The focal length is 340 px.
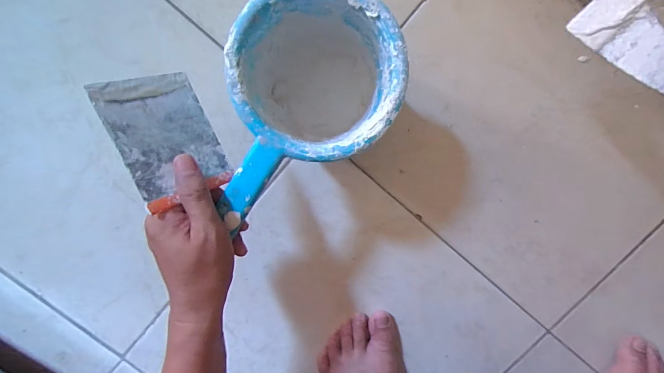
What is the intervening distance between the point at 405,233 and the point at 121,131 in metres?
0.318

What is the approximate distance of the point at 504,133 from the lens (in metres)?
0.401

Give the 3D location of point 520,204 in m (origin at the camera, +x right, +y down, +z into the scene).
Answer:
(0.229, 0.022, 0.414)

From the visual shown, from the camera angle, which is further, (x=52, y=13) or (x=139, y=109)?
(x=52, y=13)

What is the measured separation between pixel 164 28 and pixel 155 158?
7.81 inches

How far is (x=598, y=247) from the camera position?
0.425 m

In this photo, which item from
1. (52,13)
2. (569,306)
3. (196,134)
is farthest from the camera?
(569,306)

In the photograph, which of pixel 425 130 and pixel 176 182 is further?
pixel 425 130

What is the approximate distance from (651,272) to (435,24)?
40.8 centimetres

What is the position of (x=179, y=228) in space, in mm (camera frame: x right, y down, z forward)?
(-119, 33, 266)

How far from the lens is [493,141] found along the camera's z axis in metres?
0.402

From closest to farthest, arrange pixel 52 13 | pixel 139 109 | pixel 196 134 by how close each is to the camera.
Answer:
pixel 139 109
pixel 196 134
pixel 52 13

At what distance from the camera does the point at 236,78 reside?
275mm

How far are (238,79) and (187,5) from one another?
17.8 cm

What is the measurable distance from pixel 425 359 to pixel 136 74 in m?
0.494

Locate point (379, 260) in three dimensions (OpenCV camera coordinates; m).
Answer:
(0.061, 0.094, 0.433)

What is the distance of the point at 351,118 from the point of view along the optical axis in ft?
1.300

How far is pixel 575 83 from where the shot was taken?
39.5 cm

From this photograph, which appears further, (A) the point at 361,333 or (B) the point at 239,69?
(A) the point at 361,333

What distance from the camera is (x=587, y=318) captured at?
17.33 inches

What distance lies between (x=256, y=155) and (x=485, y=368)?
421 mm

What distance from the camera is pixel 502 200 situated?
414 mm

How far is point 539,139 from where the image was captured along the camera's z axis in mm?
400
